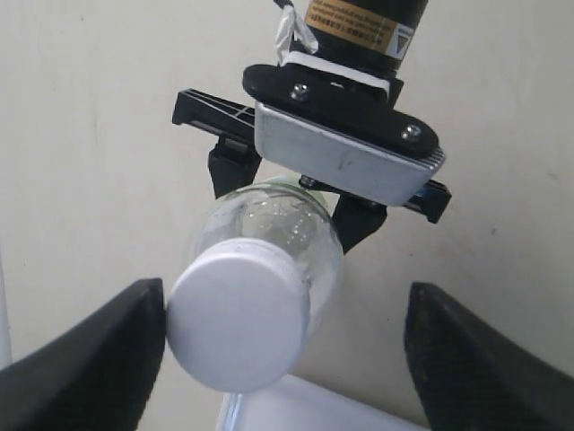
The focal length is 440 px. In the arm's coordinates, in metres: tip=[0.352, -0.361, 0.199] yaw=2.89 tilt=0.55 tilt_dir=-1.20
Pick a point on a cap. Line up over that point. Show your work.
Cap: pixel (238, 314)
Where the gripper would land: (291, 313)
Offset right in the picture ≈ -0.011 m
Offset up in the picture ≈ 0.000 m
Picture right, in the arm's axes = (cos(yaw), sin(yaw)) = (cos(2.89), sin(2.89)) = (-0.969, 0.249)
Picture up, in the arm's axes = (-sin(yaw), cos(yaw)) = (-0.249, -0.969)
Move = offset right × picture right + offset up × picture up = -0.011 × (-0.969, 0.249) + 0.000 × (-0.249, -0.969) = (0.011, -0.003) m
Target = tip + move = (0.352, -0.361) + (0.011, -0.003) = (0.363, -0.364) m
Length of the move = √(0.011² + (-0.003)²) = 0.011 m
Lined up before the move (within 0.02 m)? 0.011 < 0.02, so yes
